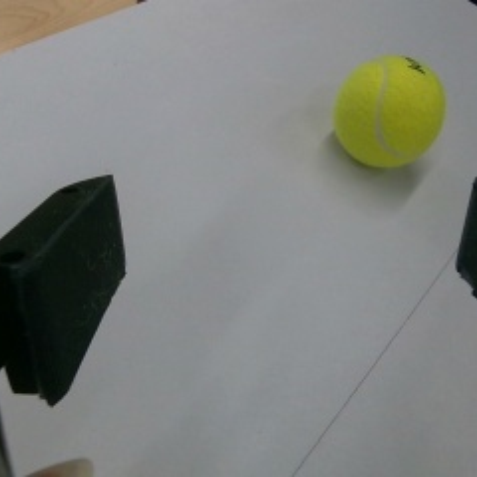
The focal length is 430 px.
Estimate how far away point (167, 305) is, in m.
0.210
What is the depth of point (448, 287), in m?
0.244
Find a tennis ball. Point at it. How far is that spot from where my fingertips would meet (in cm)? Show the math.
Where the fingertips would meet: pixel (283, 219), depth ≈ 10.8 cm
Tennis ball: pixel (392, 96), depth ≈ 23.7 cm
Forward = object depth − fingertip depth = 23.7 − 10.8 = 12.9 cm
Right of the fingertips ≈ 6.6 cm
Down from the fingertips ≈ -7.4 cm
Total distance = √(forward² + right² + down²) = √(12.9² + 6.6² + (-7.4)²) = 16.3 cm
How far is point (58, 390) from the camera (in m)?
0.077
